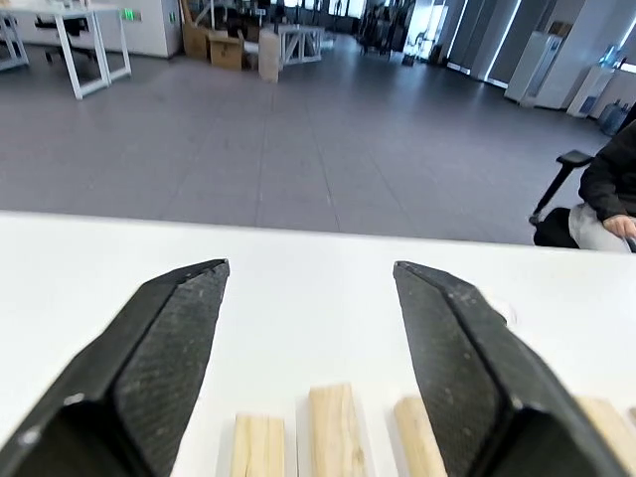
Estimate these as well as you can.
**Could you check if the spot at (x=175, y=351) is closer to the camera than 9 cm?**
yep

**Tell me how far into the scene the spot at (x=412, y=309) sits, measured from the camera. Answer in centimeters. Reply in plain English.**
The spot at (x=412, y=309) sits 8.5 cm from the camera.

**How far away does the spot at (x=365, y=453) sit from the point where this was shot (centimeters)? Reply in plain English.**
The spot at (x=365, y=453) has a depth from the camera of 23.1 cm.

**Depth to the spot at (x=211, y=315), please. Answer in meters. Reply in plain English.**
The spot at (x=211, y=315) sits 0.085 m from the camera.

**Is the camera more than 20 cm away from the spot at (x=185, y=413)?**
nope

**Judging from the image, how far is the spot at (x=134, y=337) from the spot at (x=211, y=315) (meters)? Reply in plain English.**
From the spot at (x=134, y=337) to the spot at (x=211, y=315) it is 0.029 m.

